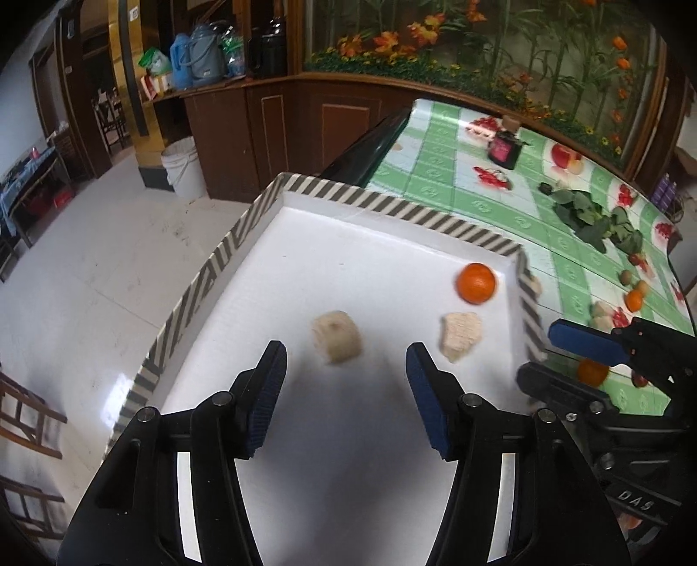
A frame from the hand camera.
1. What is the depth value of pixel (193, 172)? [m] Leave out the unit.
1.369
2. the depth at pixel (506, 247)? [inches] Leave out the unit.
8.0
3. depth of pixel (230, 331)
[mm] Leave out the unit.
162
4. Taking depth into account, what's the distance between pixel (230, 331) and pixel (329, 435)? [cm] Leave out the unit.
8.9
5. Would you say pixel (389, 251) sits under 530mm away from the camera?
Yes
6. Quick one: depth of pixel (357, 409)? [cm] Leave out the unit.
14.3
